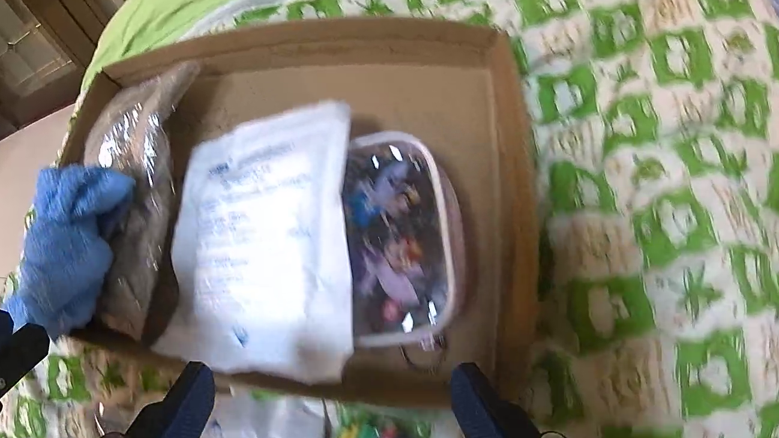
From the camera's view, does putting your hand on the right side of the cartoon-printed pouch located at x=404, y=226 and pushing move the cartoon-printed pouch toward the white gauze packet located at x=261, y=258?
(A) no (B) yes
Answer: B
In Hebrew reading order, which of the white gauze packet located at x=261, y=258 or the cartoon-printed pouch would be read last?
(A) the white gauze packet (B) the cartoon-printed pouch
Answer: A
